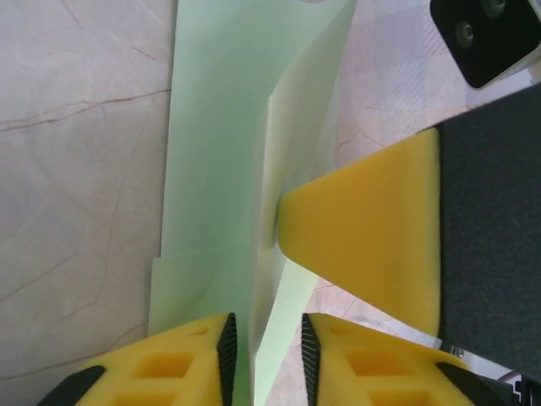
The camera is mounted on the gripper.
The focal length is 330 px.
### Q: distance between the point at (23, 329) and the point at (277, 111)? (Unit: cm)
About 7.4 centimeters.

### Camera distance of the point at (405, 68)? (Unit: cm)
I'd estimate 24.8 centimeters.

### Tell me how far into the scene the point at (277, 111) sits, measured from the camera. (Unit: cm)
I'd say 8.9 centimeters.

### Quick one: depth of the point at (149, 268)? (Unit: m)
I'd estimate 0.083 meters.

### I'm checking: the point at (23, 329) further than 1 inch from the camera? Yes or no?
Yes

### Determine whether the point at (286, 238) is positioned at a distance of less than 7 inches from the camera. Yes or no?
Yes

